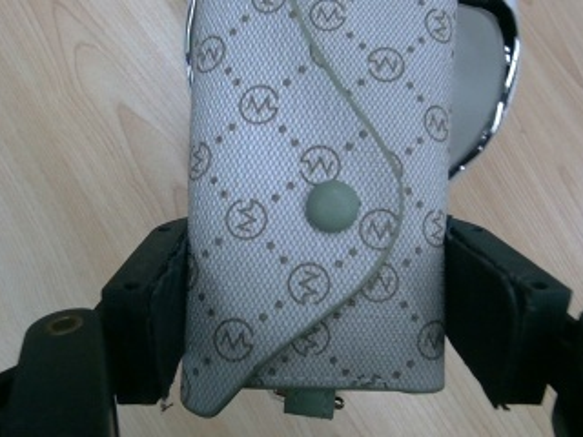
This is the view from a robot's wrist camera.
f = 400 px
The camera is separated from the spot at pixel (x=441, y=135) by 8.5 centimeters.
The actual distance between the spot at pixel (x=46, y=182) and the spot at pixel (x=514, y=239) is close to 28.3 centimeters.
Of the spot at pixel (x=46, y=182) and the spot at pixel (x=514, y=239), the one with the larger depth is the spot at pixel (x=514, y=239).
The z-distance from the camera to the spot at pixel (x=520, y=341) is 6.7 centimeters.
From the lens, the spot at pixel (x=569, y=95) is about 28.2 centimeters away.
